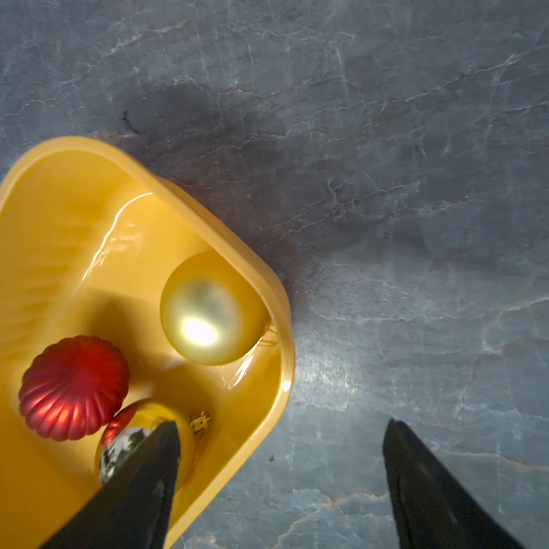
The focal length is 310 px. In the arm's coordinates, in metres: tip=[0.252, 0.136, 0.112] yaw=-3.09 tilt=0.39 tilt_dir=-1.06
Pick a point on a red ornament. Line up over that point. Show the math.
Red ornament: pixel (76, 378)
Spot straight below the gripper: (309, 333)
Offset right in the image ≈ -0.132 m
Offset up in the image ≈ -0.021 m
Image right, in the arm's axes = (cos(yaw), sin(yaw)) = (cos(-3.09), sin(-3.09)) = (-0.999, -0.052)
Image up, in the arm's axes = (-sin(yaw), cos(yaw)) = (0.052, -0.999)
Move = offset right × image right + offset up × image up = -0.132 × (-0.999, -0.052) + (-0.021) × (0.052, -0.999) = (0.131, 0.028) m
Target = tip + move = (0.252, 0.136) + (0.131, 0.028) = (0.383, 0.164) m
Length of the move = √(0.131² + 0.028²) = 0.134 m
Lined up before moving (within 0.02 m)? 0.134 ≥ 0.02, so no
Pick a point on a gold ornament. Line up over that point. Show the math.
Gold ornament: pixel (213, 311)
Spot straight below the gripper: (309, 333)
Offset right in the image ≈ -0.043 m
Offset up in the image ≈ 0.023 m
Image right, in the arm's axes = (cos(yaw), sin(yaw)) = (cos(-3.09), sin(-3.09)) = (-0.999, -0.052)
Image up, in the arm's axes = (-sin(yaw), cos(yaw)) = (0.052, -0.999)
Move = offset right × image right + offset up × image up = -0.043 × (-0.999, -0.052) + 0.023 × (0.052, -0.999) = (0.044, -0.021) m
Target = tip + move = (0.252, 0.136) + (0.044, -0.021) = (0.296, 0.115) m
Length of the move = √(0.044² + (-0.021)²) = 0.049 m
Lined up before moving (within 0.02 m)? 0.049 ≥ 0.02, so no
